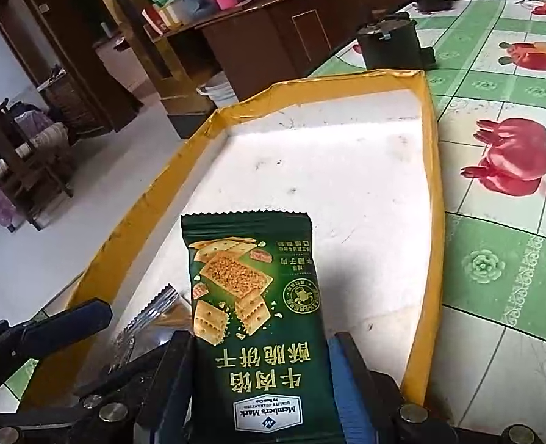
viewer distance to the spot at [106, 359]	7.9 inches
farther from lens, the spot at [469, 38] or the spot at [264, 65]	the spot at [264, 65]
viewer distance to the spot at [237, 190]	11.1 inches
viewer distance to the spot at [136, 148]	111.5 inches
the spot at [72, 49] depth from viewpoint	118.1 inches
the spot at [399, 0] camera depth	43.5 inches
